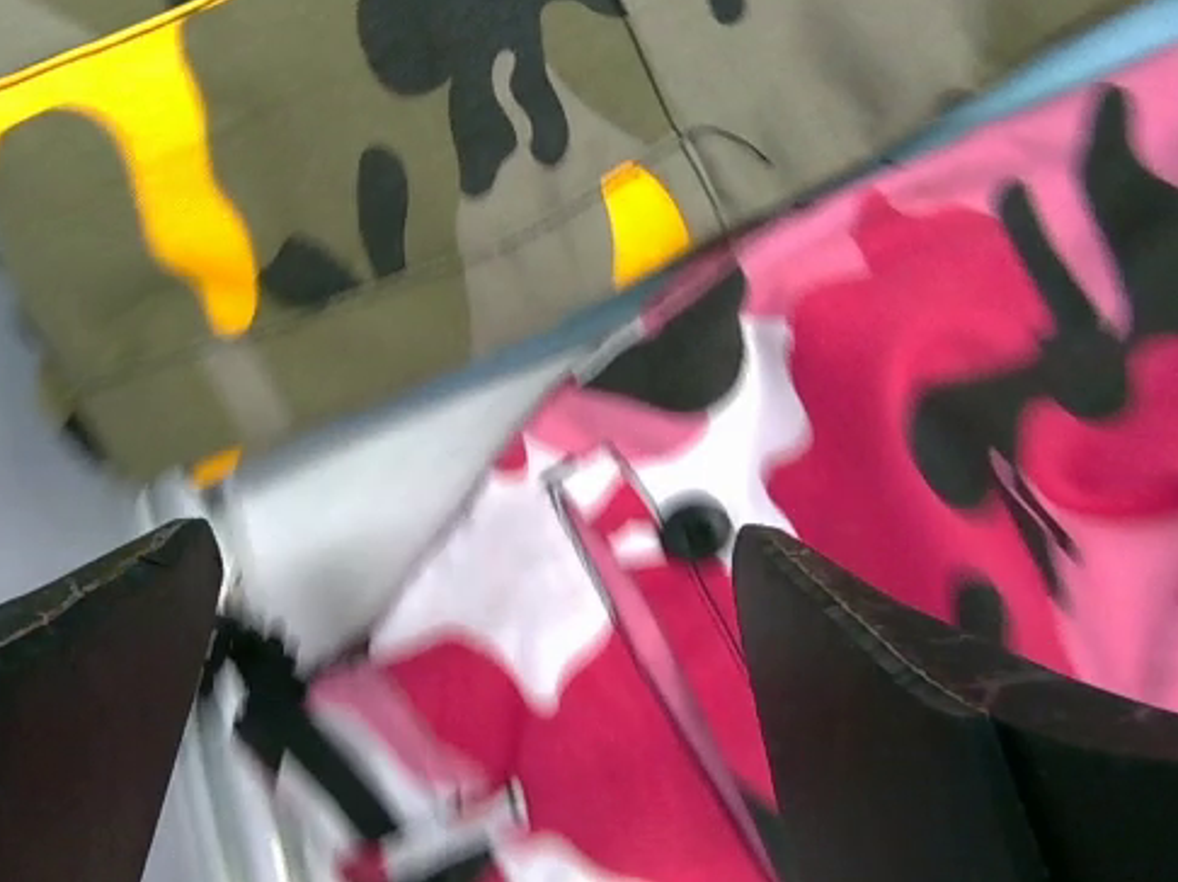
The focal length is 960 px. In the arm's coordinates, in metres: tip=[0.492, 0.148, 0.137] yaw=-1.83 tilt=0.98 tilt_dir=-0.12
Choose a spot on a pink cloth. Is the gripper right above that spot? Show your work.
Pink cloth: pixel (1009, 335)
Where the gripper would land: (573, 537)
Offset right in the picture ≈ 0.107 m
Offset up in the picture ≈ 0.049 m
Picture right, in the arm's axes = (cos(yaw), sin(yaw)) = (cos(-1.83), sin(-1.83)) = (-0.256, -0.967)
Picture up, in the arm's axes = (-sin(yaw), cos(yaw)) = (0.967, -0.256)
Move = offset right · picture right + offset up · picture up = 0.107 · (-0.256, -0.967) + 0.049 · (0.967, -0.256) = (0.020, -0.116) m
Goal = tip + move = (0.492, 0.148) + (0.020, -0.116) = (0.512, 0.032) m
Length of the move = √(0.020² + (-0.116)²) = 0.118 m
Lined up (within 0.02 m)? 0.118 ≥ 0.02, so no
